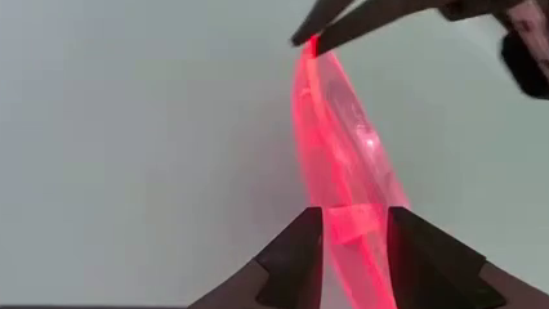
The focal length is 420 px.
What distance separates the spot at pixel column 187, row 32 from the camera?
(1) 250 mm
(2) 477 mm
(1)
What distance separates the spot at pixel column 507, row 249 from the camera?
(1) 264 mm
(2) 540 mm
(1)
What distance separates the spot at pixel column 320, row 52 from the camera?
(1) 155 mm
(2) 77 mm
(1)
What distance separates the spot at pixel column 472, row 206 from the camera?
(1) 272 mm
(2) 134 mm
(1)
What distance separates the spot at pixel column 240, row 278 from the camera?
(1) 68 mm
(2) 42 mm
(1)
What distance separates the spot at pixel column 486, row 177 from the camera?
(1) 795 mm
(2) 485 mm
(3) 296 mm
(3)
